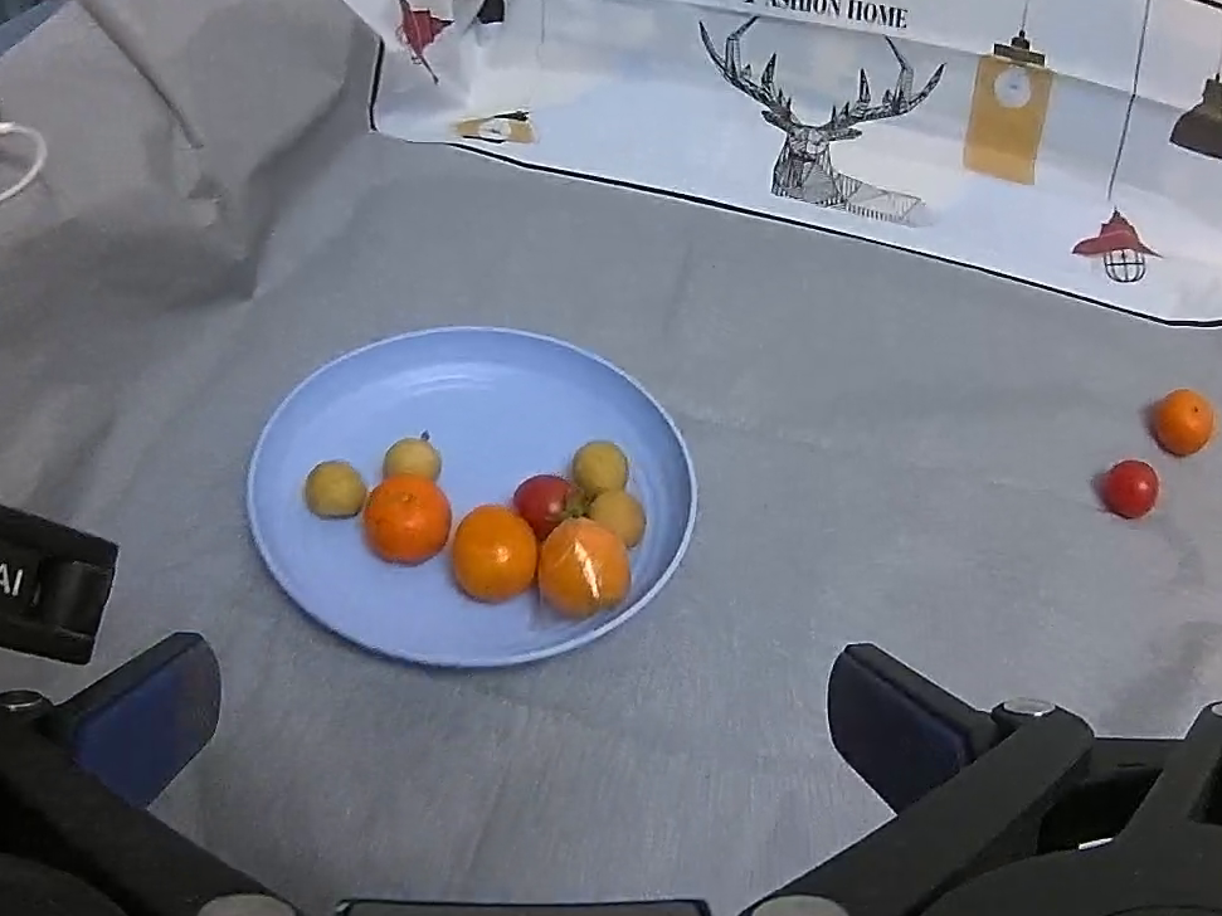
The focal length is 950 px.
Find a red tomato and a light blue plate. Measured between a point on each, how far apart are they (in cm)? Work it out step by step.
Red tomato: pixel (1132, 486), depth ≈ 41.7 cm
Light blue plate: pixel (509, 402), depth ≈ 46.6 cm
Gap across the image ≈ 32.5 cm
Depth gap = 46.6 - 41.7 = 4.9 cm
Straight-line distance = sqrt(gap across the image^2 + depth gap^2) = sqrt(32.5^2 + 4.9^2) = 32.9 cm
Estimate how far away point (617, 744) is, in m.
0.344
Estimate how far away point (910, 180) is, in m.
0.649
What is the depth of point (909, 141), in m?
0.667
